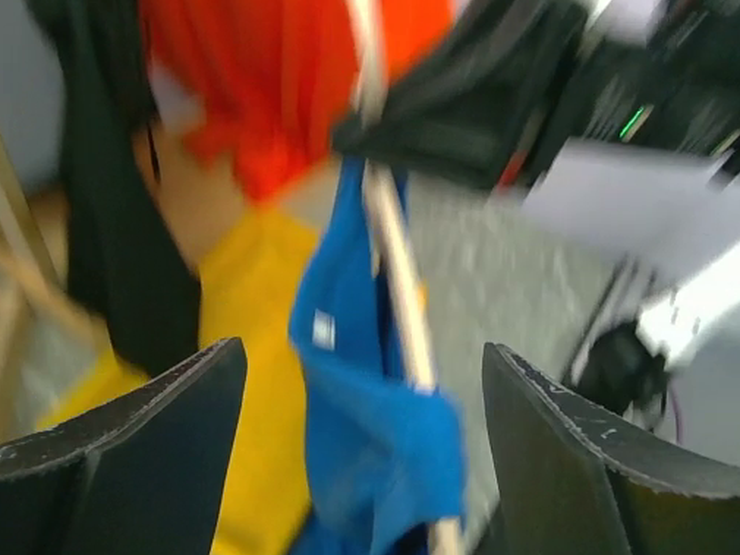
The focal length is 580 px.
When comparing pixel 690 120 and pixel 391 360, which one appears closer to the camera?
pixel 690 120

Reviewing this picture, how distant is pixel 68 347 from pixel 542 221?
69.7 centimetres

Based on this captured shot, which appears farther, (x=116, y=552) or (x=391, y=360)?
(x=391, y=360)

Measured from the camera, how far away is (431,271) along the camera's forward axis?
0.81m

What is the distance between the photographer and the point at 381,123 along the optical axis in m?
0.27

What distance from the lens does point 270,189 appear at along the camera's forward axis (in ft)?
2.77

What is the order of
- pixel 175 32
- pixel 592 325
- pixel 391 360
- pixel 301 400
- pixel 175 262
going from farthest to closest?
pixel 592 325, pixel 175 32, pixel 301 400, pixel 175 262, pixel 391 360

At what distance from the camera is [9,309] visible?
0.61m

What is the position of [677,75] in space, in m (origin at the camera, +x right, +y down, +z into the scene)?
(0.147, -0.096, 0.268)

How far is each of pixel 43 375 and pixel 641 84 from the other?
0.62 meters

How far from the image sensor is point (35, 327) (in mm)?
649

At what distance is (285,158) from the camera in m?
0.86

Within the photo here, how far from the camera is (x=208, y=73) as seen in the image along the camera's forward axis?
784mm

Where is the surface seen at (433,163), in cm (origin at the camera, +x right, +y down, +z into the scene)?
(3.1, -5.6, 28.3)

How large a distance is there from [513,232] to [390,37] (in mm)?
394

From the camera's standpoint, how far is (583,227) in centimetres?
89.4

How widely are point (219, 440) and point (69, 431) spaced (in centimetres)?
4.3
